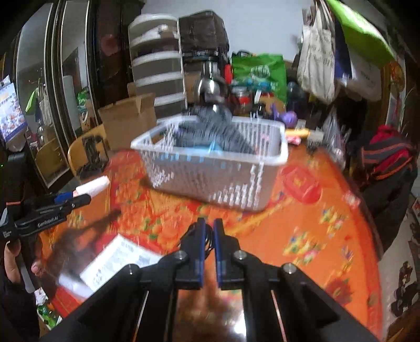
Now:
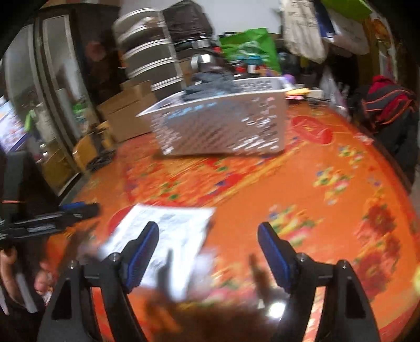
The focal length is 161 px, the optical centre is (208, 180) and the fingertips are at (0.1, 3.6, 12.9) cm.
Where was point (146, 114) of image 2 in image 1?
[137, 149]
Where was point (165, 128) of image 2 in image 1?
[155, 165]
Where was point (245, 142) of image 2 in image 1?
[229, 196]
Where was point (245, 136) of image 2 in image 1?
[229, 191]
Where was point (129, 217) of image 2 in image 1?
[111, 248]
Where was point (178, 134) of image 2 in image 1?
[167, 174]
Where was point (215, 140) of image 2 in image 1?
[201, 188]
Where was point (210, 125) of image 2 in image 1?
[197, 175]
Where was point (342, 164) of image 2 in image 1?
[319, 230]
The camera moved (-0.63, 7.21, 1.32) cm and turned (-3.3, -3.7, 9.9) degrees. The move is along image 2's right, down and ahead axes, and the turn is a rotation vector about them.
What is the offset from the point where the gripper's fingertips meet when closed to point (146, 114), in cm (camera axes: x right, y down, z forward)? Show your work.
Same point in image 1: (137, 149)
Lens distortion: too large to triangulate
Depth by eye: about 28.6 cm
Right of the camera: about -12.2 cm
Down from the camera: about -13.2 cm
From the fingertips = (right, down, depth) - fingertips = (-12.2, -13.2, 28.6) - (0.1, 3.6, 12.9) = (-12.3, -16.8, 15.7) cm
If I closed now, would that point be between the fingertips? no
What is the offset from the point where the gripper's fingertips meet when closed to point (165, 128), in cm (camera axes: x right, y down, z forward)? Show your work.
Same point in image 1: (155, 165)
Lens distortion: too large to triangulate
Depth by eye: about 30.1 cm
Right of the camera: about -8.4 cm
Down from the camera: about -10.4 cm
From the fingertips = (right, down, depth) - fingertips = (-8.4, -10.4, 30.1) - (0.1, 3.6, 12.9) = (-8.5, -14.0, 17.2) cm
If I closed now, would that point be between the fingertips? no
